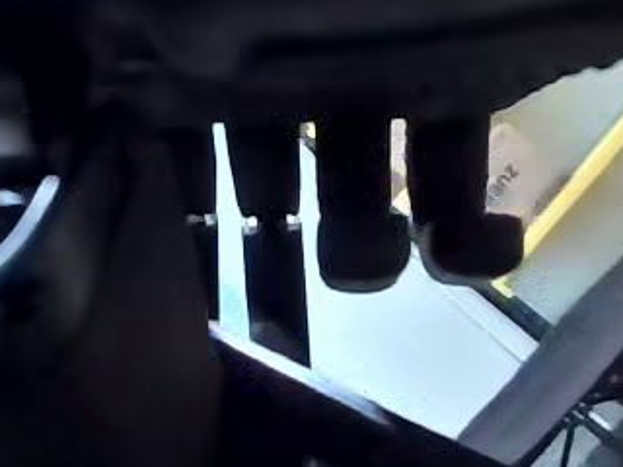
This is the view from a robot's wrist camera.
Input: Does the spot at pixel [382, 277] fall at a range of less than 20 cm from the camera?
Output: Yes
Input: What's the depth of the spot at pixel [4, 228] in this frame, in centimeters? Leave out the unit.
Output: 4.7
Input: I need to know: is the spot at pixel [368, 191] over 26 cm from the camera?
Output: No
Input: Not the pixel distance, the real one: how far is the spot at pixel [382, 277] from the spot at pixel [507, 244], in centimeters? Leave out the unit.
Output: 2.7
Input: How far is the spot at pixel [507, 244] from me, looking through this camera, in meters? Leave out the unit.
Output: 0.129
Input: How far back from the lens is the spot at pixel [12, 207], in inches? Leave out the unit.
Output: 1.9
